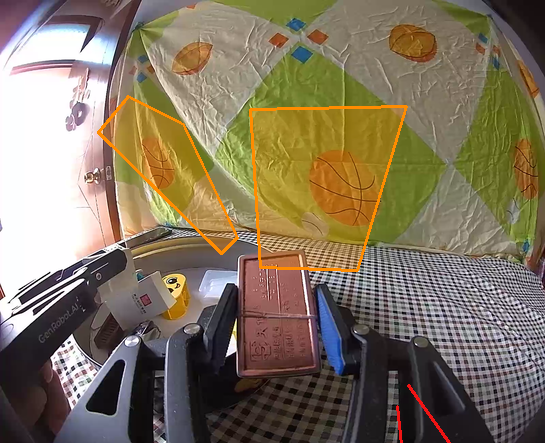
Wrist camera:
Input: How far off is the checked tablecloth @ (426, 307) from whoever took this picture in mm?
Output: Around 236 millimeters.
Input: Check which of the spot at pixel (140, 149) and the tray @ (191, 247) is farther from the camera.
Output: The spot at pixel (140, 149).
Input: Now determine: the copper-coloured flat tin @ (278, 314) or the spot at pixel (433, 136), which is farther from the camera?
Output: The spot at pixel (433, 136).
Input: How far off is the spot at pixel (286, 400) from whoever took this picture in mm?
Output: Around 139 millimeters.
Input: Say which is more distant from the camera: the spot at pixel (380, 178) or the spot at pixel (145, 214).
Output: The spot at pixel (145, 214).
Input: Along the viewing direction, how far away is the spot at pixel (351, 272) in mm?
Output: Around 350 millimeters.
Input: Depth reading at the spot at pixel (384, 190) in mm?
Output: Around 385 millimeters.
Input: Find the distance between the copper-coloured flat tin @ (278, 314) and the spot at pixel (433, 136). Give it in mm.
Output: Around 459 millimeters.
